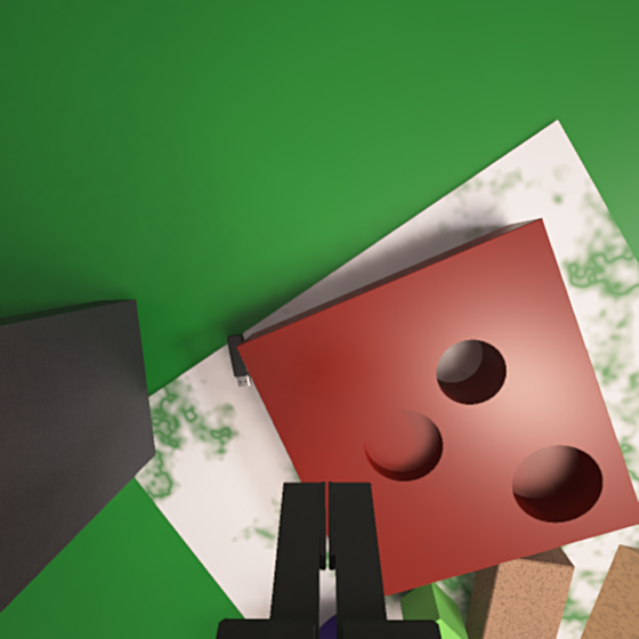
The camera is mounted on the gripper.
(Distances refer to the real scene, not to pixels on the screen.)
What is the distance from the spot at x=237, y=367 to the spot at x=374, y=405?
9 cm
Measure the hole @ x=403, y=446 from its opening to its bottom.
1 cm
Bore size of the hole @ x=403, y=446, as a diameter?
4 cm
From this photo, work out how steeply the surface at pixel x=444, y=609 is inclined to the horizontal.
89°
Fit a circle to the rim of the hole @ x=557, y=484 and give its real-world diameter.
5 cm
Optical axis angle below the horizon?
79°
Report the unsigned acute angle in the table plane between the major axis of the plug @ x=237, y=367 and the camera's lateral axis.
81°
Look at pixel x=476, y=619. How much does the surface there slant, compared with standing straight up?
0°
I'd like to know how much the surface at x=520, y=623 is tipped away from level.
0°
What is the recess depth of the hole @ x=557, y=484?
2 cm
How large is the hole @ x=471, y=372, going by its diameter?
3 cm
